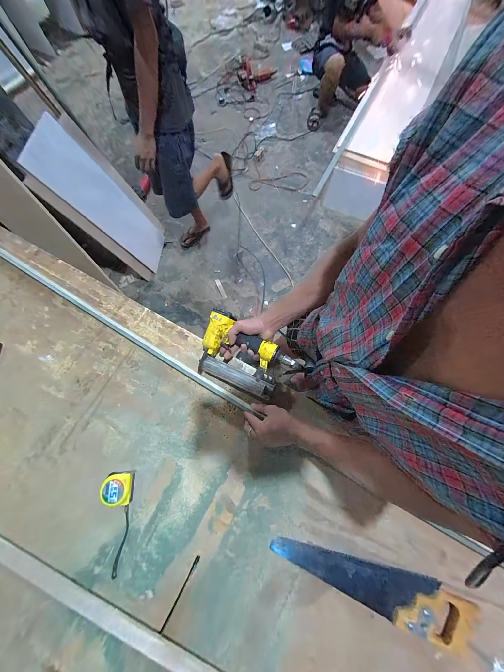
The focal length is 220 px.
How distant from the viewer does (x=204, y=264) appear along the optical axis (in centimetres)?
167.7

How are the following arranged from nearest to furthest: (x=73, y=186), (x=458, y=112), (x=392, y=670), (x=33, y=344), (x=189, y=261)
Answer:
(x=458, y=112)
(x=392, y=670)
(x=33, y=344)
(x=73, y=186)
(x=189, y=261)

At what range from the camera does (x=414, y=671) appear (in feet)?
1.423

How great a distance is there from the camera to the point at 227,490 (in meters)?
0.527

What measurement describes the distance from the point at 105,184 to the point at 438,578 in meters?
2.064

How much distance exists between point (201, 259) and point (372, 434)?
164.0 centimetres

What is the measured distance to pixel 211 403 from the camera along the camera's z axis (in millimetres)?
583

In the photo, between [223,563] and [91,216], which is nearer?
[223,563]

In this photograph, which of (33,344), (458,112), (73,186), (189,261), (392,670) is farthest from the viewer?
(189,261)

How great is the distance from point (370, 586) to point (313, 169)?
239.9 centimetres

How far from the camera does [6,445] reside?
568 millimetres

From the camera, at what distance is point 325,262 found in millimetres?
422

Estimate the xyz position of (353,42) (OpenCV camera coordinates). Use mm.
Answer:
(728, -2116, 1602)

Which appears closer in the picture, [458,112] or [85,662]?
[458,112]

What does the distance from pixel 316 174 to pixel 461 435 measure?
225.4cm

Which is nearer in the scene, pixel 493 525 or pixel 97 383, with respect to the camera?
pixel 493 525

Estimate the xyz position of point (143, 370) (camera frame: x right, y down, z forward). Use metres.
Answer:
(-0.301, 0.095, 0.613)

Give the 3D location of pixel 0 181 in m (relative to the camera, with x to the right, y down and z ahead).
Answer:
(-0.997, -0.614, 0.888)

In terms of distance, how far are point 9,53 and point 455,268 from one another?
1.990 metres

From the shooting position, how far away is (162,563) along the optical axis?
487 millimetres

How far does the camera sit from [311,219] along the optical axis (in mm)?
1733

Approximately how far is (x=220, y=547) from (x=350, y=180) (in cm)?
214.6

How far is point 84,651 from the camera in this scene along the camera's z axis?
0.436 m
